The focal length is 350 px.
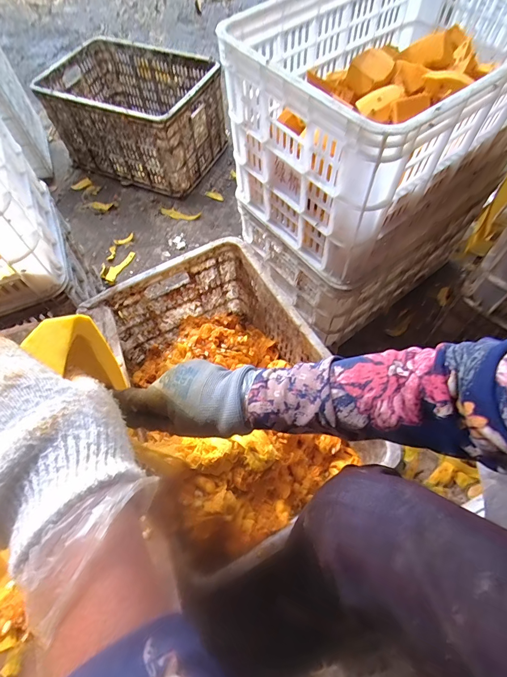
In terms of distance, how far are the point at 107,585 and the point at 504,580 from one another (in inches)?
11.64

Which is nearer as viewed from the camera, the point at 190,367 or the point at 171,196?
the point at 190,367

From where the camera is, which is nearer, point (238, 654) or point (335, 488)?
point (335, 488)

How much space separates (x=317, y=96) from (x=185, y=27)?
2029mm

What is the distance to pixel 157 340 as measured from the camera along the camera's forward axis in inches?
33.72

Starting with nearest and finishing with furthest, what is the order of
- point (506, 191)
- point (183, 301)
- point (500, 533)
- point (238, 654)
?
1. point (500, 533)
2. point (506, 191)
3. point (238, 654)
4. point (183, 301)

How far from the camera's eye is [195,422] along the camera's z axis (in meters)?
0.337

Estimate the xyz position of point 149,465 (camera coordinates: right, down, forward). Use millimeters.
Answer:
(-127, 155, 422)

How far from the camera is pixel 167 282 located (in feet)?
2.357

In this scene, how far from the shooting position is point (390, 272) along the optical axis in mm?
709

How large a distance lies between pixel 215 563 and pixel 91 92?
1565 millimetres

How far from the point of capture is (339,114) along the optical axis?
1.314 ft

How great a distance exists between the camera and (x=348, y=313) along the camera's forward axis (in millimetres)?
736

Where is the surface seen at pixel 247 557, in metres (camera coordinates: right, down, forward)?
(-0.009, 0.287, 0.454)

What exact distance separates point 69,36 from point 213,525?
248.7 cm

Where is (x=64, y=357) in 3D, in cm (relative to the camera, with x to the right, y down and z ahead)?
(-12.3, 1.2, 22.5)

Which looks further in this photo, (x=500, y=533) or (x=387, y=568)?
(x=500, y=533)

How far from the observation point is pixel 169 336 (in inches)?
34.10

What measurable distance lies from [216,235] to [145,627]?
1.043 meters

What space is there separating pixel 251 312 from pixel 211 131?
0.734 meters

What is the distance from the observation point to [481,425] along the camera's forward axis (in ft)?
0.881

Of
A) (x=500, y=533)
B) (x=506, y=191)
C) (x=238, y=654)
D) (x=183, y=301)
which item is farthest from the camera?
(x=183, y=301)

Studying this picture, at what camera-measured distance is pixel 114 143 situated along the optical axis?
43.89 inches
